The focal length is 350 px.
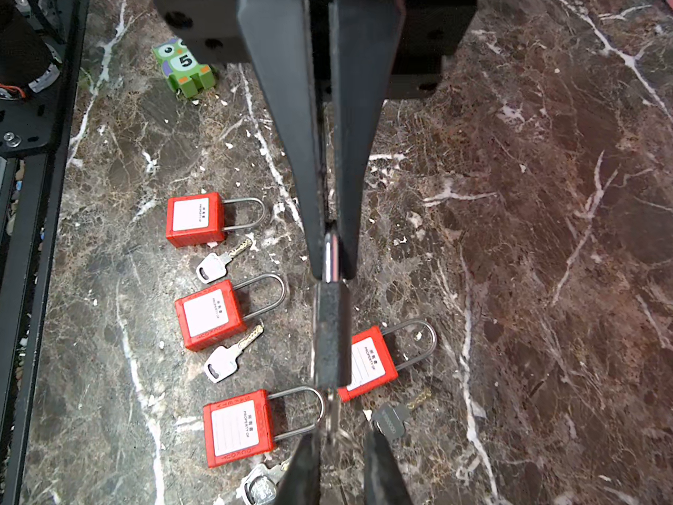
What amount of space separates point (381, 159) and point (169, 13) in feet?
0.883

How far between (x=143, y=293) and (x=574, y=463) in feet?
1.184

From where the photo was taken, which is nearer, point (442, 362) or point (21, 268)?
point (442, 362)

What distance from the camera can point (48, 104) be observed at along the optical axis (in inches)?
14.70

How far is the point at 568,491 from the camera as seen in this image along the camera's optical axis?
0.252 meters

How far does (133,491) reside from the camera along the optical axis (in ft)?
0.846

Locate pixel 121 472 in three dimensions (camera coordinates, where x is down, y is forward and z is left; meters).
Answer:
(0.149, 0.262, 0.156)

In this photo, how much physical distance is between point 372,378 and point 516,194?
215 mm

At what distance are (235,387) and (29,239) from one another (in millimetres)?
237

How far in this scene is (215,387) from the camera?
0.282 m

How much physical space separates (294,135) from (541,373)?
0.275 metres

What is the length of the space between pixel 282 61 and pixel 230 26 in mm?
25

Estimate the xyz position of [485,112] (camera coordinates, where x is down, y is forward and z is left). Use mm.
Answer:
(-139, 375, -159)

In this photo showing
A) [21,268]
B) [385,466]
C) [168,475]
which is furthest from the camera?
[21,268]

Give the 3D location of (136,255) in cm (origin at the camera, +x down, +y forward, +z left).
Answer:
(0.3, 32.4, 18.1)

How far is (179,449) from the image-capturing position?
0.876ft

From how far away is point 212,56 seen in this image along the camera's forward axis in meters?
0.129

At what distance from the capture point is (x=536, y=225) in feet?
1.073

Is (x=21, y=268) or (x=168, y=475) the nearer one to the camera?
(x=168, y=475)

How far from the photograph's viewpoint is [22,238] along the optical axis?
0.330 m

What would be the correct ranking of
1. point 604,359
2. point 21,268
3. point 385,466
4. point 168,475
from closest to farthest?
1. point 385,466
2. point 168,475
3. point 604,359
4. point 21,268

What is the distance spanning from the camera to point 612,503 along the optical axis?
0.818ft

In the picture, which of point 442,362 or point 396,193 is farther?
point 396,193
